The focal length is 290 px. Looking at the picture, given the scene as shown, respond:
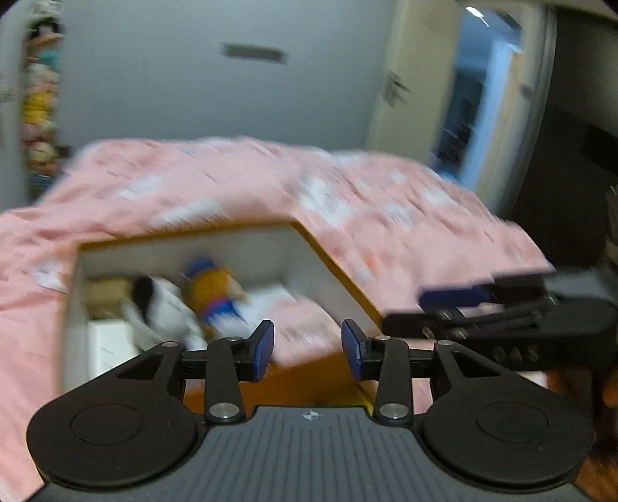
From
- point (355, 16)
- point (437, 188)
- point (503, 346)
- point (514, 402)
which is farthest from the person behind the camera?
point (355, 16)

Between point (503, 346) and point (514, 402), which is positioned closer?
point (514, 402)

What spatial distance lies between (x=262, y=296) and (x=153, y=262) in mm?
166

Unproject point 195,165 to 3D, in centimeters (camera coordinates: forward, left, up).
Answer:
(59.9, 26.5, 21.2)

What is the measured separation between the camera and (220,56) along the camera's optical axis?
58.51 inches

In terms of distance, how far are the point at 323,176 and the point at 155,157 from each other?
510mm

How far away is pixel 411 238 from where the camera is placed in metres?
0.53

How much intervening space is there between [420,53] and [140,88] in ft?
6.74

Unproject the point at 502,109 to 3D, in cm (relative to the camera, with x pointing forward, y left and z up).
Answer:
(242.4, -217.2, 168.7)

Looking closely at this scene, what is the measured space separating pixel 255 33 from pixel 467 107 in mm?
3545

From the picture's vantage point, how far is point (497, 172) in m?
1.85

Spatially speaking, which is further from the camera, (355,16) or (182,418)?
(355,16)

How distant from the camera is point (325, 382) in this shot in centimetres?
26.2

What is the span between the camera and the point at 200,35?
1344 millimetres

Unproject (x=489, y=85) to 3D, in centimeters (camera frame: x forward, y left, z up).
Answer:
(252.1, -214.6, 208.4)

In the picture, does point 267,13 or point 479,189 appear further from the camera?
point 479,189

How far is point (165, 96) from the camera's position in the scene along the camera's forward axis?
1.49 meters

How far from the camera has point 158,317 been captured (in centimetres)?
26.2

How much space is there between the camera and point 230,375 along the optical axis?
0.08 metres

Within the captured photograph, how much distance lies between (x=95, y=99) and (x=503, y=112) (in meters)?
3.83

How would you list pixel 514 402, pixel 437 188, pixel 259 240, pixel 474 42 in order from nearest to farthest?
pixel 514 402
pixel 259 240
pixel 437 188
pixel 474 42

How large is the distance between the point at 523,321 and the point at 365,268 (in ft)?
1.19

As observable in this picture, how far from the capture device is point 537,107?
134.1cm
